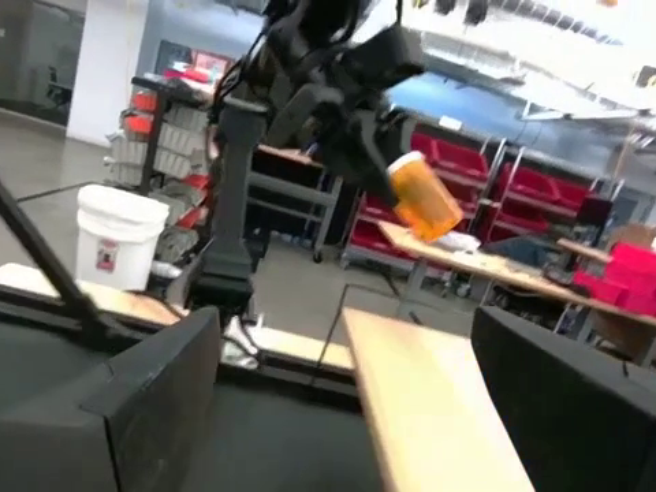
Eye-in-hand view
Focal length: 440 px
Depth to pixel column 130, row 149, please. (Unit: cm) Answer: 246.6 cm
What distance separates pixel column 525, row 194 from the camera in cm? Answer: 464.6 cm
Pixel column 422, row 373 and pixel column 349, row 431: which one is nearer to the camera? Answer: pixel column 422, row 373
